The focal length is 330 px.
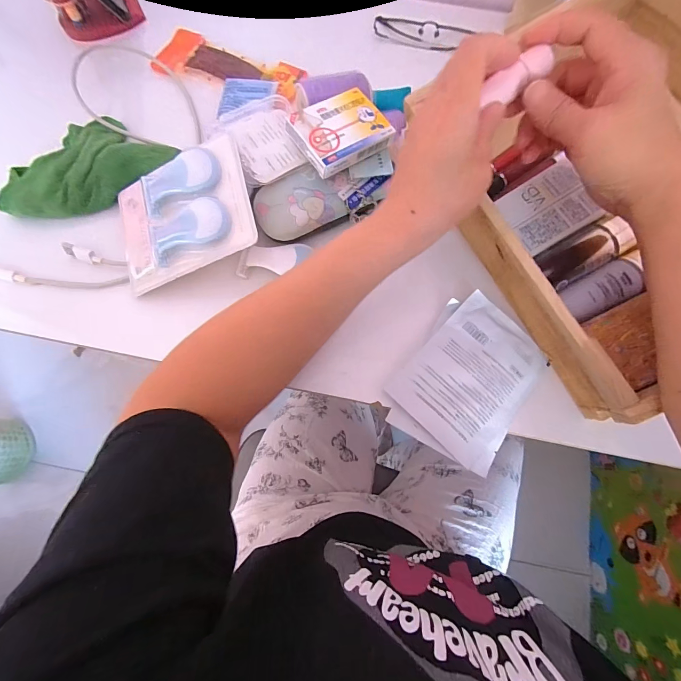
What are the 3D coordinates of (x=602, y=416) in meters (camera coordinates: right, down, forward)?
(0.205, 0.059, 0.259)

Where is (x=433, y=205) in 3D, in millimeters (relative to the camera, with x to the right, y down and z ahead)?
(61, -88, 217)

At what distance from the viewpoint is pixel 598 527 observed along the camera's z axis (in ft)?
2.903

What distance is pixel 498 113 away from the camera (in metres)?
0.231

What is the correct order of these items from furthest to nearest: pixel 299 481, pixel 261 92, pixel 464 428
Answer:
pixel 299 481 → pixel 261 92 → pixel 464 428

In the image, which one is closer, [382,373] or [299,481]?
[382,373]

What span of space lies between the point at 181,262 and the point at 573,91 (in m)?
0.325

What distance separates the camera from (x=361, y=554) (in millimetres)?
254

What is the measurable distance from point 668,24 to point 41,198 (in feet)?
1.933

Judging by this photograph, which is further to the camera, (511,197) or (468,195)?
(511,197)

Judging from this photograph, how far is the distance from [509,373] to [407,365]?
9.0 cm

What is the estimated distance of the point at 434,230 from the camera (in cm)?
22.8

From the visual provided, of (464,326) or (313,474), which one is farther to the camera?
(313,474)

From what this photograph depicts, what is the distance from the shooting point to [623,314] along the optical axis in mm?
256

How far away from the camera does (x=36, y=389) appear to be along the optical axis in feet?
3.094

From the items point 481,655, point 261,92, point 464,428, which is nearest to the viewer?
point 481,655

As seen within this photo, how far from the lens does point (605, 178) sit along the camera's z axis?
8.43 inches

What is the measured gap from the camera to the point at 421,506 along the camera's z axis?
0.491 metres

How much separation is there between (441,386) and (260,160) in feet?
0.850

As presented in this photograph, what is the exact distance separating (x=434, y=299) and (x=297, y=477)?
1.045 ft

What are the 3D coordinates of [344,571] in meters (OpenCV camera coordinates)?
(0.003, 0.147, 0.211)

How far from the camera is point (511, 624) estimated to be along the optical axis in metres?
0.214

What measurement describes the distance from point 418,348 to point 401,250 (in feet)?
0.313
